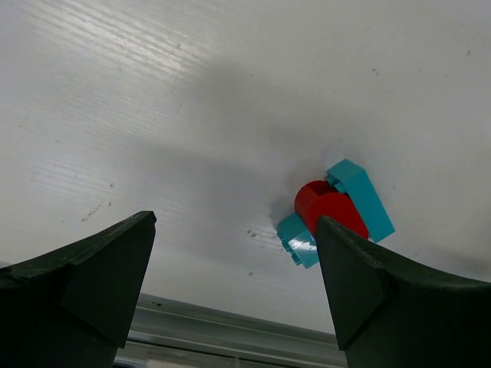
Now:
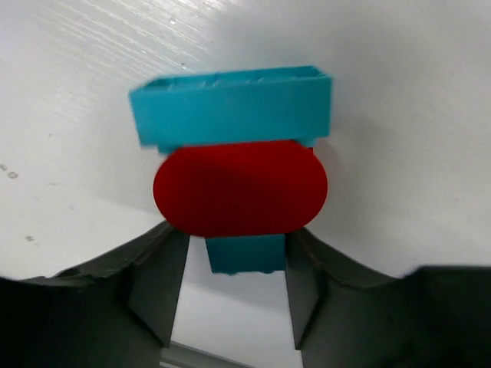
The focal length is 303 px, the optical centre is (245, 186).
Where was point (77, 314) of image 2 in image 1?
on the gripper
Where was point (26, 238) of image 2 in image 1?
[249, 273]
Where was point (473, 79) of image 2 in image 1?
[475, 157]
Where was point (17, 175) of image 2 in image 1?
[256, 235]
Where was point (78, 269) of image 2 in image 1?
on the gripper
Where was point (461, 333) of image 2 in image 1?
on the gripper
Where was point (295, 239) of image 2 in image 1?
on the gripper
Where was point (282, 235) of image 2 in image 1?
on the gripper
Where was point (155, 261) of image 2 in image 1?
on the gripper
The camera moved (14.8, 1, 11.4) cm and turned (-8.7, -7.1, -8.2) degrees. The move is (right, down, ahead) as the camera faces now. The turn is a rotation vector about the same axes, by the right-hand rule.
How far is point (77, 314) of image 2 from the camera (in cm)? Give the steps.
Match in image 1: it moves with the camera, so can't triangulate
Depth by eye ≈ 5.3 cm
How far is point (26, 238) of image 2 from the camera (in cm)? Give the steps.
Match in image 1: (249, 273)
Lens distortion: small
Without the rotation = (249, 273) rotated by (8.7, 7.1, 8.2) degrees = (277, 228)
Shift in x = 277 - 26 = 251 px
Pixels from centre = 277 - 245 = 32 px
Depth = (focal length × move right - pixels from centre × move ahead) / shift = (303 × 14.8 - 32 × 11.4) / 251 = (4484.4 - 364.8) / 251 = 4119.6 / 251 = 16.4 cm
